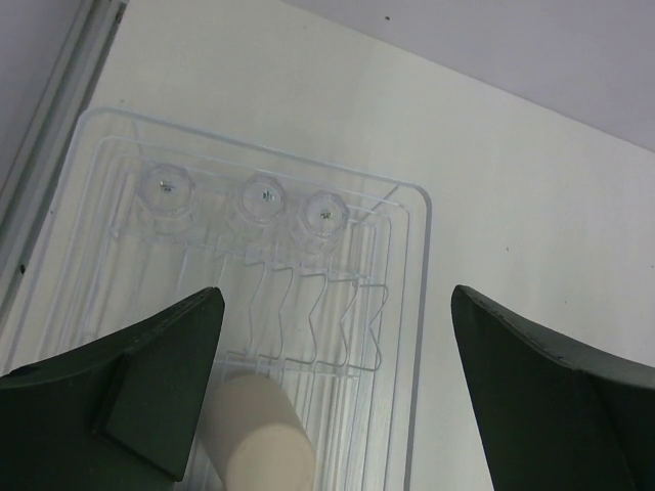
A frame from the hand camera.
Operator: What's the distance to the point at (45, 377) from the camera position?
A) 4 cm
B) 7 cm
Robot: B) 7 cm
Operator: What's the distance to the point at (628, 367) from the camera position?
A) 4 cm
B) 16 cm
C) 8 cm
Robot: C) 8 cm
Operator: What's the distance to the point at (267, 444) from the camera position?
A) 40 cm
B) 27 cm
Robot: B) 27 cm
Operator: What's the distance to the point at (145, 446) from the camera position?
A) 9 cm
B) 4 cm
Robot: A) 9 cm
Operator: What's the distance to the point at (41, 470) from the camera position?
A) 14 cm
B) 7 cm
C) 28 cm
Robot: B) 7 cm
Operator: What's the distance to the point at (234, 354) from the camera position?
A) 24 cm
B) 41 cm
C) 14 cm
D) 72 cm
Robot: B) 41 cm
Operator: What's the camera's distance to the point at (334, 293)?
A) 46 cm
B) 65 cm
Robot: A) 46 cm
